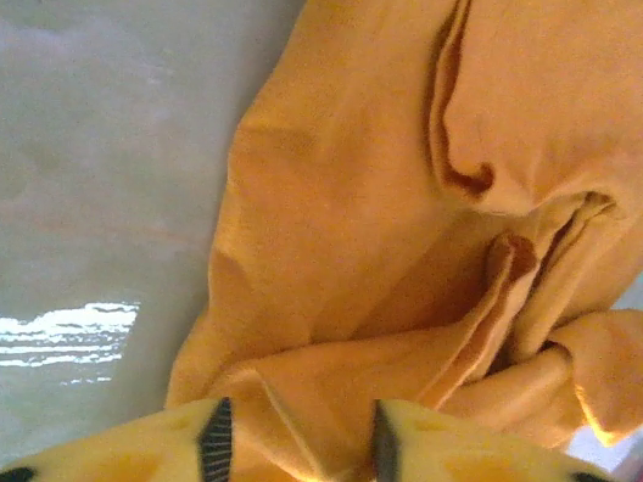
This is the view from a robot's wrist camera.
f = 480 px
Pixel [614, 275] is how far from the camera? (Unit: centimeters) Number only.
21.5
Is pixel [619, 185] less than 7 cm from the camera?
No.
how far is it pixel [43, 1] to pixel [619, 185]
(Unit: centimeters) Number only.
15.8
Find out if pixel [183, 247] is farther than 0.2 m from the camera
No.
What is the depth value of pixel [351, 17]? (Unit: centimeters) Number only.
9.7
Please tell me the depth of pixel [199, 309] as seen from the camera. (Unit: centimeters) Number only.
11.4
